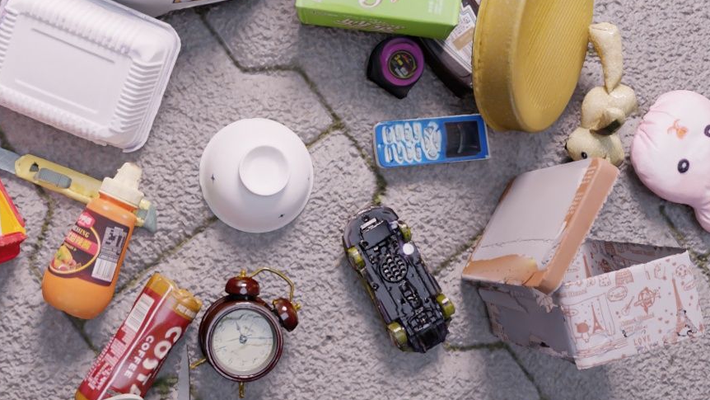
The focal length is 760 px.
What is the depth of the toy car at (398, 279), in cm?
76.5
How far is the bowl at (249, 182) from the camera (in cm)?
74.5
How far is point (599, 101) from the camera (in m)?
0.751
